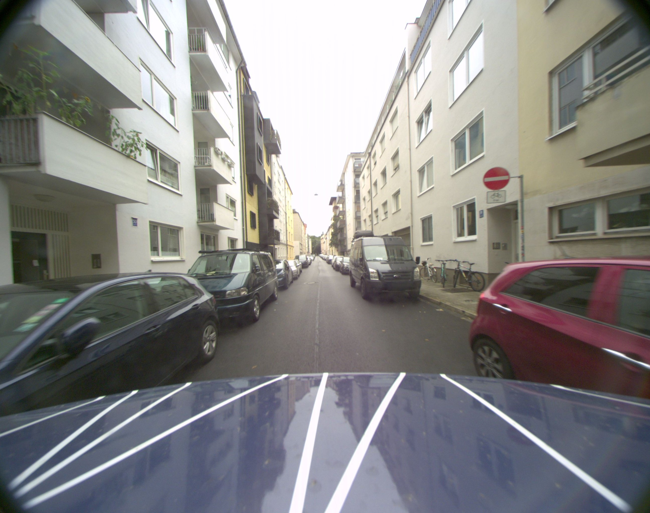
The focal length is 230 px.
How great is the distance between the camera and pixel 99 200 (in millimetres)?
5410

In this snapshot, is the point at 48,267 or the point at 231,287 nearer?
the point at 231,287

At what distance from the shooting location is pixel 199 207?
13.0 metres

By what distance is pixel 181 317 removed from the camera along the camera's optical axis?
3086 millimetres

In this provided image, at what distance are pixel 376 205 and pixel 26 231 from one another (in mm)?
21818

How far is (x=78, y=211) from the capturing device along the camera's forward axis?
618cm

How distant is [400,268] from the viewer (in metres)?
7.60

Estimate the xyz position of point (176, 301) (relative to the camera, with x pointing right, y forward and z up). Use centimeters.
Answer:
(-214, 325, -60)

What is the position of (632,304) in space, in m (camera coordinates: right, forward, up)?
(2.03, 1.52, -0.31)

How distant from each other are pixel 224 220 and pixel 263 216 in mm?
10562

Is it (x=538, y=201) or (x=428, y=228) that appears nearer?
(x=538, y=201)

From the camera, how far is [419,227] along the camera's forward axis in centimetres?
1273

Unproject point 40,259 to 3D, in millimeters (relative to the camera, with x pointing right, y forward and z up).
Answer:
(-7109, 5673, -7)

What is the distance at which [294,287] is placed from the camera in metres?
13.0

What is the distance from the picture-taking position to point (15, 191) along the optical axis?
4.37 m

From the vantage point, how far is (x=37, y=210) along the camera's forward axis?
553 cm

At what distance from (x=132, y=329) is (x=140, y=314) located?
0.30m

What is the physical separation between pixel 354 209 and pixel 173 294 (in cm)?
3875

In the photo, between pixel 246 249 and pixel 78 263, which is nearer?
pixel 78 263

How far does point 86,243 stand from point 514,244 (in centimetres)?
1274

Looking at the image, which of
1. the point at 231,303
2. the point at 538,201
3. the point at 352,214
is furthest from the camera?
the point at 352,214

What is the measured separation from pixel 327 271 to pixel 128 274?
17.8m

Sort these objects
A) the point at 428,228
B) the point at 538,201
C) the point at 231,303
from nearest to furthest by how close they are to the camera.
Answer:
the point at 231,303
the point at 538,201
the point at 428,228
